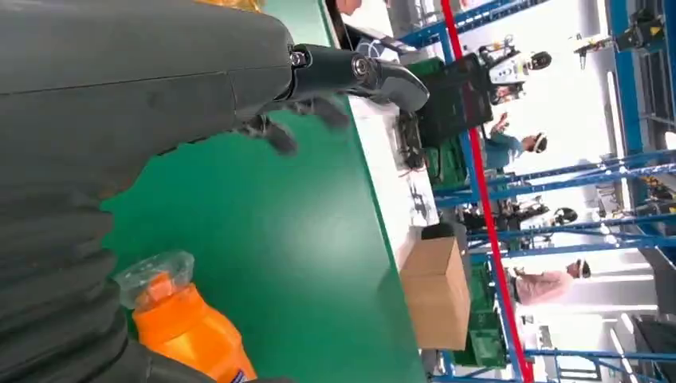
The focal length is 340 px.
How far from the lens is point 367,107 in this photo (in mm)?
802

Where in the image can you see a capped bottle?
[182,318]

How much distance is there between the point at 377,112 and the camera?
870mm
